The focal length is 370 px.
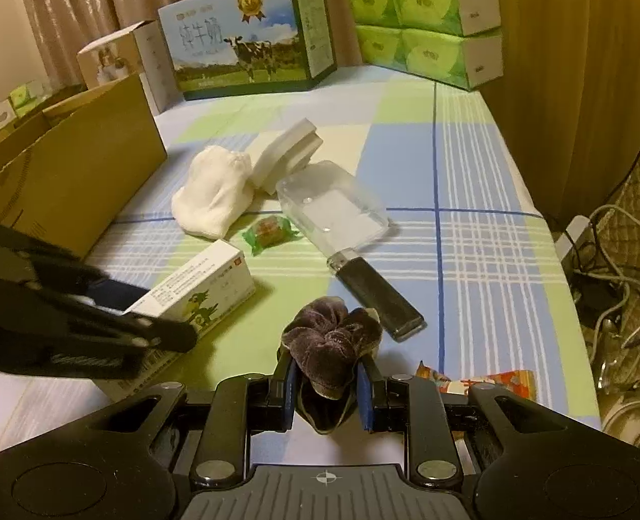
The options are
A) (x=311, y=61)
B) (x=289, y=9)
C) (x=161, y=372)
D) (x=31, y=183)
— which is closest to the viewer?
(x=161, y=372)

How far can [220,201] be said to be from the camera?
319 mm

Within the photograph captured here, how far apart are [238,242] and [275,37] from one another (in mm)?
387

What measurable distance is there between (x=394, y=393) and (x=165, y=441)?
60mm

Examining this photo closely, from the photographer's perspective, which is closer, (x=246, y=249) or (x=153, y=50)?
(x=246, y=249)

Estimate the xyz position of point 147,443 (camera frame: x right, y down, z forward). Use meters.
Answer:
(-0.033, 0.035, 0.061)

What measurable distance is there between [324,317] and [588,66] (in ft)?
2.485

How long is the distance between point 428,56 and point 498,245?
385 mm

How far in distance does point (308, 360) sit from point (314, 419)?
0.076ft

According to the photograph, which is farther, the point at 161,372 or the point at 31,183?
the point at 31,183

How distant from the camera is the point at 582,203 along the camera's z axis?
0.736 meters

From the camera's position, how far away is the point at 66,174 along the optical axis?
0.307 meters

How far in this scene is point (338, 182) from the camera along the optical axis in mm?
344

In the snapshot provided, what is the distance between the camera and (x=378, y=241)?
0.283 metres

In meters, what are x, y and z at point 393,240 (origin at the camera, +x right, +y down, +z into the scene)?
(0.055, -0.014, 0.281)

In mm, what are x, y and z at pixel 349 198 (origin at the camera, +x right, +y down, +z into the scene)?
(25, -53, 325)

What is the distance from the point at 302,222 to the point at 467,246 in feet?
0.439

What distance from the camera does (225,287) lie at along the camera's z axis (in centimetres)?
24.4

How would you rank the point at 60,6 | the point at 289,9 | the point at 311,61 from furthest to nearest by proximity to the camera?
the point at 60,6 → the point at 311,61 → the point at 289,9

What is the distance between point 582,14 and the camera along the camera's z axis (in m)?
0.458

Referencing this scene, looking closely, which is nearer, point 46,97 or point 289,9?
point 289,9

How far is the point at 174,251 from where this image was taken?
321 mm

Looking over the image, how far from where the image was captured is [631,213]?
1.874 ft
